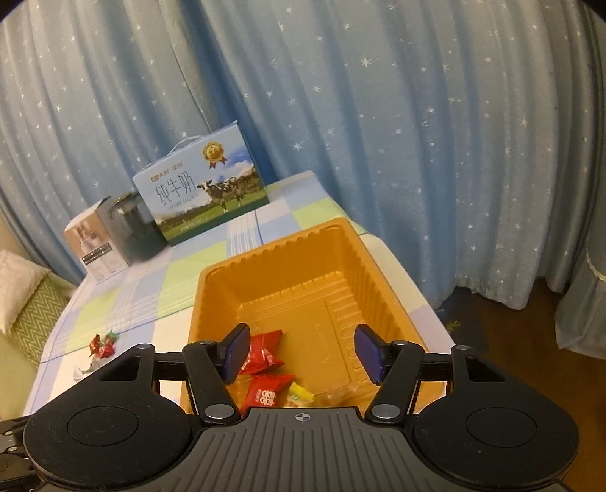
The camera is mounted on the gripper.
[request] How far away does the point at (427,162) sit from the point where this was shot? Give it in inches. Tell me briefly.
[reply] From where the picture was taken, the point at (427,162) is about 29.9 inches away.
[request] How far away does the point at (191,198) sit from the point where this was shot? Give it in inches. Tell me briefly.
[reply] From where the picture was taken, the point at (191,198) is about 24.0 inches away.
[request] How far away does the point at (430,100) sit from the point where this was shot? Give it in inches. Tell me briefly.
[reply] From where the picture was taken, the point at (430,100) is about 25.8 inches away.
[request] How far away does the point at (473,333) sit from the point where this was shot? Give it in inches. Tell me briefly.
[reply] From where the picture was taken, the point at (473,333) is about 39.4 inches away.
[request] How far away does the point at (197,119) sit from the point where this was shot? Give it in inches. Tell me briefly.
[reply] From where the picture was taken, the point at (197,119) is about 26.0 inches away.
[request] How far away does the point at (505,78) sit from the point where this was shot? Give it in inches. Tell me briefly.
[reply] From where the picture was taken, the point at (505,78) is about 20.7 inches away.
